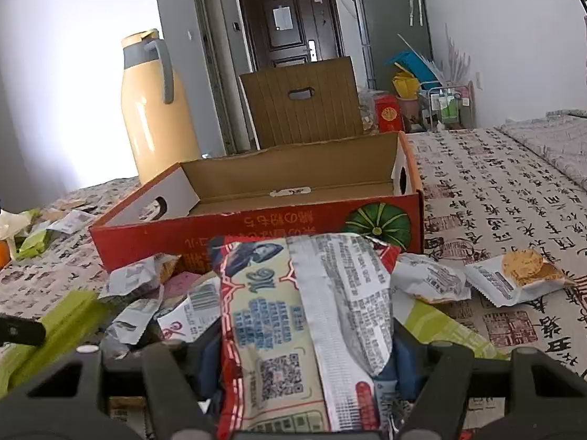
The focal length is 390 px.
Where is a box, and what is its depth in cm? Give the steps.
Pixel: (296, 104)
Endpoints: (250, 111), (357, 95)
Size in the image = √((357 − 250)² + (111 − 95)²) = 108 px
Real size ≈ 37.5 cm
Depth = focal length × real size ÷ size in the image = 390 × 37.5 ÷ 108 = 135.4 cm
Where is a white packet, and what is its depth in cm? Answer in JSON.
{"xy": [433, 281], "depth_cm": 25.2}
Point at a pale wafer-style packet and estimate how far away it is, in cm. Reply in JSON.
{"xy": [517, 276], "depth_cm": 26.6}
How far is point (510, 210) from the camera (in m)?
0.39
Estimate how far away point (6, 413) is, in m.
0.05
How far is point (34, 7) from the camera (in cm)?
240.7
